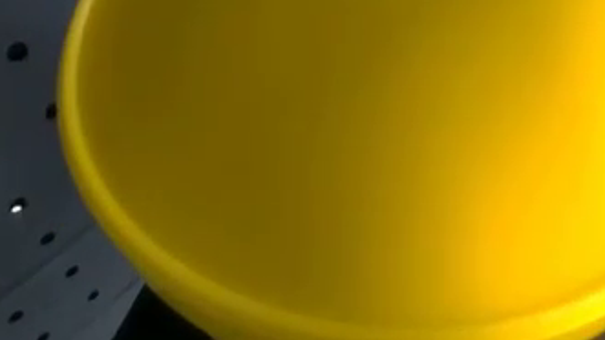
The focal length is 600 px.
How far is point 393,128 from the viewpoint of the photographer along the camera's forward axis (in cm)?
6.0

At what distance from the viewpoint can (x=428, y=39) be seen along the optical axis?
0.206 feet

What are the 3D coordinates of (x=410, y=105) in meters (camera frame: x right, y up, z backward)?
(0.011, 0.007, -0.060)

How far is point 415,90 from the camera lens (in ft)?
0.200

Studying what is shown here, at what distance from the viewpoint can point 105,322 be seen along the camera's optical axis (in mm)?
272

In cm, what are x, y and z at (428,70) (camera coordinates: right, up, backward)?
(1.3, 1.0, -6.2)

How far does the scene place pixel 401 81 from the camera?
0.061 metres

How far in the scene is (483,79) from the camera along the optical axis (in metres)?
0.061

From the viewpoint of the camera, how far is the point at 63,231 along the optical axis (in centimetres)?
23.0

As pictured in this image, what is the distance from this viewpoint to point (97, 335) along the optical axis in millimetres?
269

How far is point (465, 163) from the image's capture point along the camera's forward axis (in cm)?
5.7

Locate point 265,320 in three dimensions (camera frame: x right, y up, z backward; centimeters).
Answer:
(-0.3, -1.3, -5.3)
